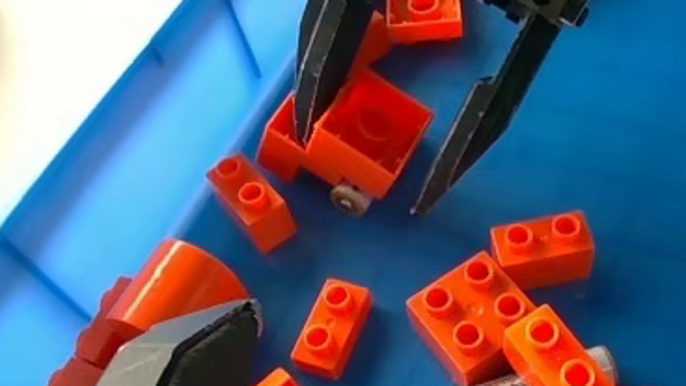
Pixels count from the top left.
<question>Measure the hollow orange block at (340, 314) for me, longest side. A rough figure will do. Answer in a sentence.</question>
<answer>The object referred to as the hollow orange block at (340, 314) is roughly 3cm long.</answer>
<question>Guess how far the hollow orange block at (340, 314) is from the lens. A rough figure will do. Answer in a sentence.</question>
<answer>The camera depth at the hollow orange block at (340, 314) is 22cm.</answer>
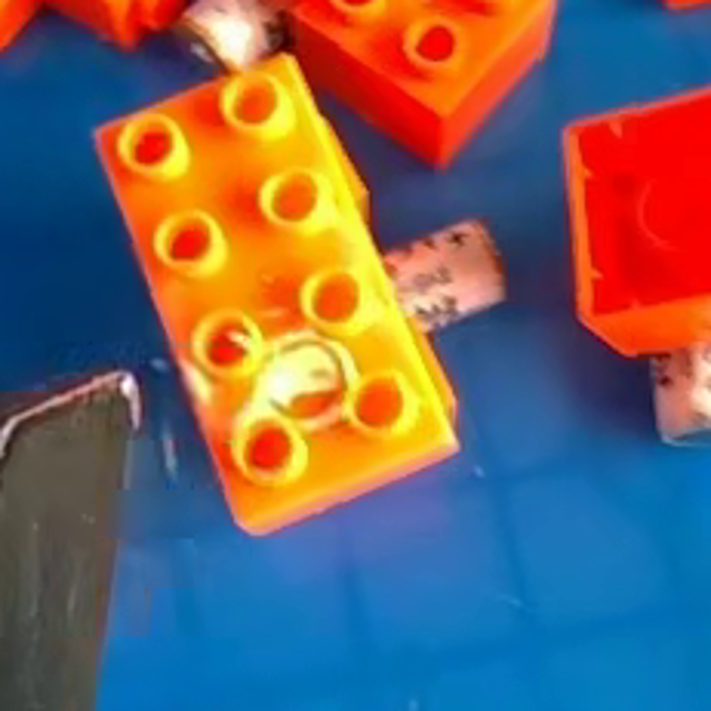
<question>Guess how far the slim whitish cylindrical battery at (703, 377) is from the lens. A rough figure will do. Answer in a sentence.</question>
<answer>The camera depth at the slim whitish cylindrical battery at (703, 377) is 18cm.</answer>
